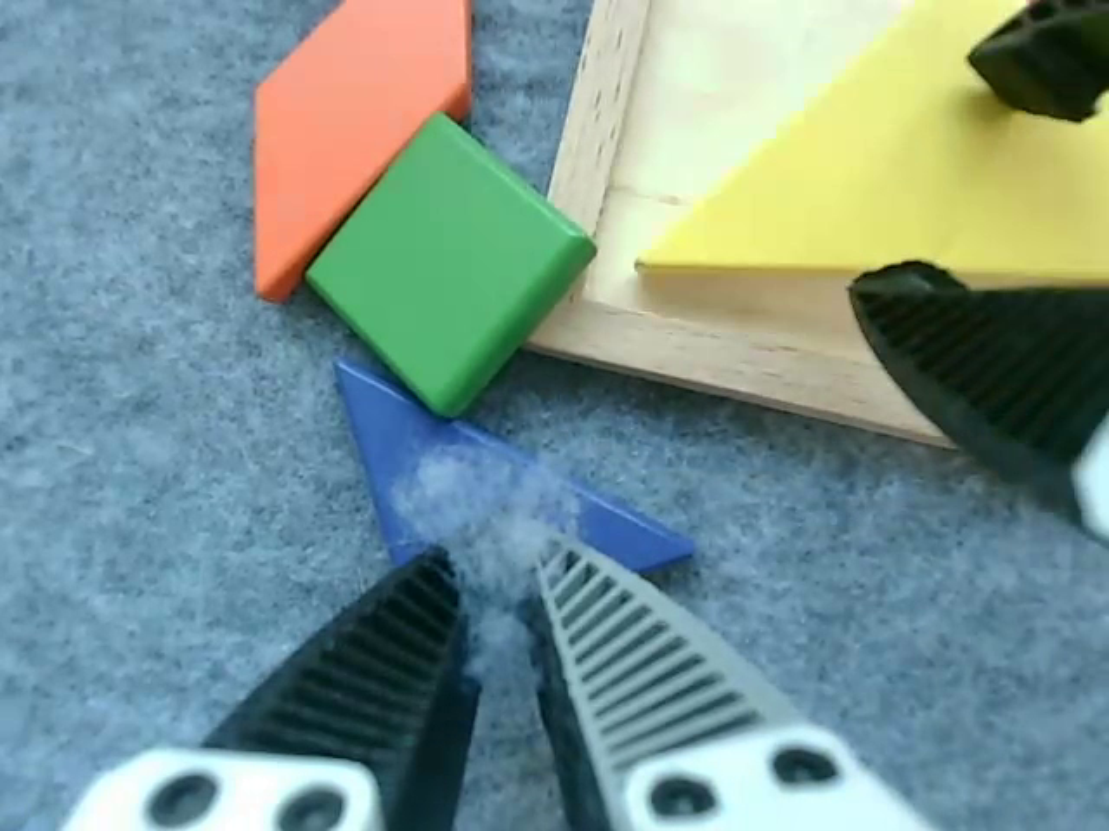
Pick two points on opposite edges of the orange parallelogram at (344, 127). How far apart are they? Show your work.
Actual size ≈ 2.5 cm
Opposite edges: (281, 64), (385, 168)
Size in the image = sqrt((385 - 281)^2 + (168 - 64)^2) = 147 px
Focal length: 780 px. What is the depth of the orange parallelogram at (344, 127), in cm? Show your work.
Depth = focal length * actual size / size in the image = 780 * 2.5 / 147 = 13.3 cm
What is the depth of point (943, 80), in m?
0.121
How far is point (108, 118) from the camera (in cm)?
13.7
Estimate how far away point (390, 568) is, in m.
0.129
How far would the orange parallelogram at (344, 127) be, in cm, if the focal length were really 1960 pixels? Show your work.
Depth = focal length * actual size / size in the image = 1960 * 2.5 / 147 = 33.3 cm
